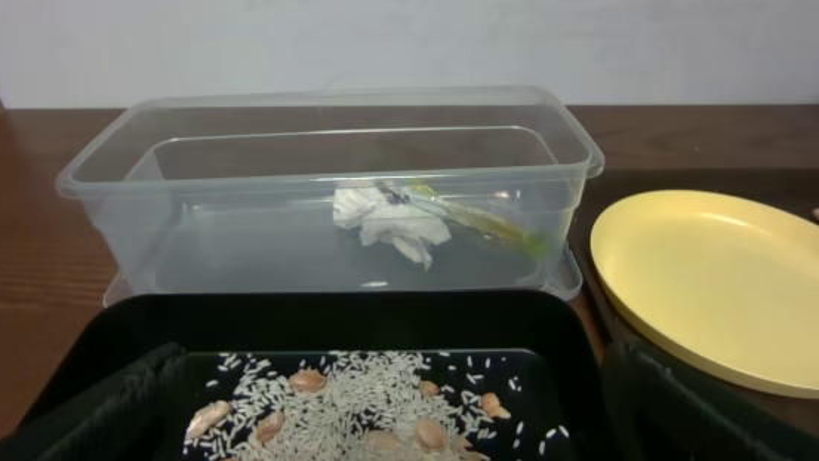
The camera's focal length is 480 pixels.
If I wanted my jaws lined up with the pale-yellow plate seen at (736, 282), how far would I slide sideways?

About 9.2 in right, I think.

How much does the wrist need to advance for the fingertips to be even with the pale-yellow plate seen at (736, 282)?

Close to 7.8 in.

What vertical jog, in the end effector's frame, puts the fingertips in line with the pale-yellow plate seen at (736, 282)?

Move 4.9 in down.

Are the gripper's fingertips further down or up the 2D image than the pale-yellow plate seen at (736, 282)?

In the 2D image, the gripper's fingertips appear further down.

